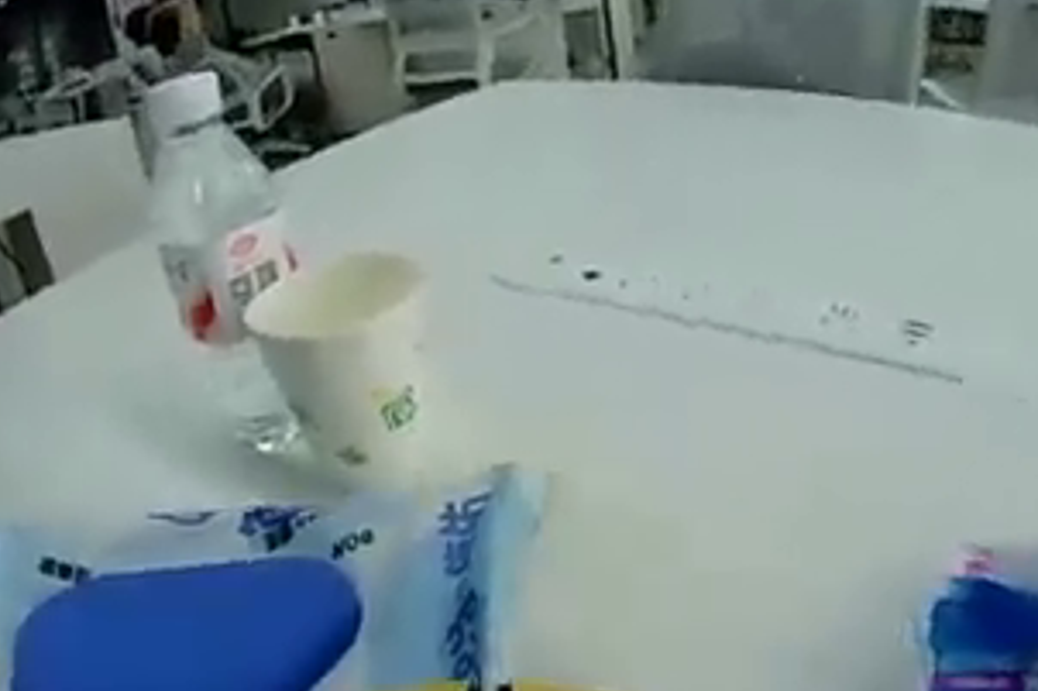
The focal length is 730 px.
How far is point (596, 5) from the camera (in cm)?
376.0
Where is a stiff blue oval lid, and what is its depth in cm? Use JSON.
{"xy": [149, 672], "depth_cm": 15.9}
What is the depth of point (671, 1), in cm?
107.4
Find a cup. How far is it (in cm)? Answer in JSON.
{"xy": [355, 390], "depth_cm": 28.2}
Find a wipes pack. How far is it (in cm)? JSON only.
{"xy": [80, 665], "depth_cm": 16.3}
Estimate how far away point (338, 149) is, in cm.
89.7
